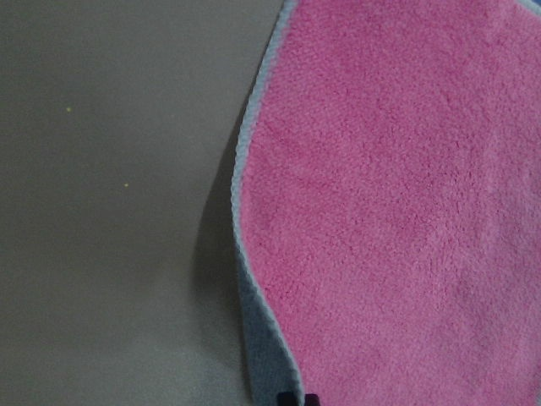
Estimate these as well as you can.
- Calculate the distance from the grey underside at (254, 347) to the point at (469, 258).
- 130 mm.
- Looking at this photo, what's the depth of the grey underside at (254, 347)?
- 187 mm.
- Which one is more distant from the lens: the point at (469, 258) or the point at (298, 288)?
- The point at (469, 258).
- When you look at this picture and think about how far things are from the camera, which would you say is nearer, the point at (139, 82) or the point at (379, 86)?
- The point at (139, 82).
